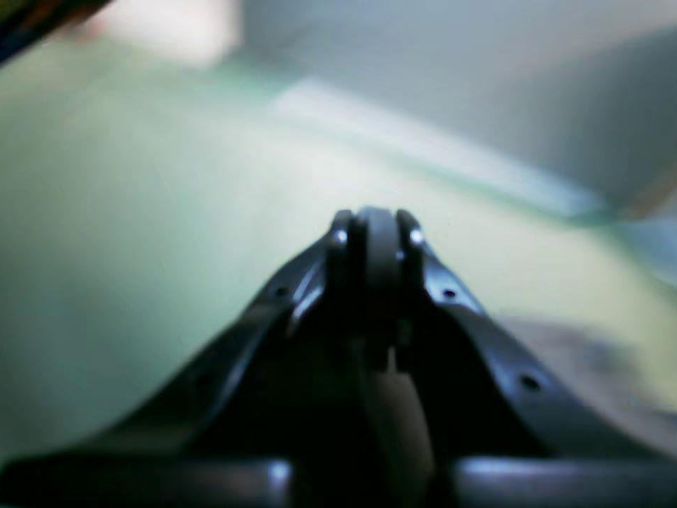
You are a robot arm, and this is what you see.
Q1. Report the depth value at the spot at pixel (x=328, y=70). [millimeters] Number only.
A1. 617

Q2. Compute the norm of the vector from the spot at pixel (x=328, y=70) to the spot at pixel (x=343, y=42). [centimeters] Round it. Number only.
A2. 5

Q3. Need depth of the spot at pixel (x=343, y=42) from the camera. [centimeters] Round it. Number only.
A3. 58

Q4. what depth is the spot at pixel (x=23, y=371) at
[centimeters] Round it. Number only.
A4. 25

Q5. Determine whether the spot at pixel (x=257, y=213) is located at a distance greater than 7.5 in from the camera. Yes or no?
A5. yes

